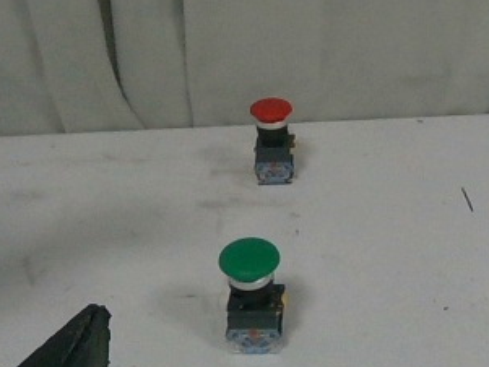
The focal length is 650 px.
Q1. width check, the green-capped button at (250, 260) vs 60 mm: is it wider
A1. No

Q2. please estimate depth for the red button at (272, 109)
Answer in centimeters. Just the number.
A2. 58.5

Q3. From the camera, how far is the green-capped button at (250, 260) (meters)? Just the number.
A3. 0.400

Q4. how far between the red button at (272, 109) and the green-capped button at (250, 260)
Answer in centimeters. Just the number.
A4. 21.5

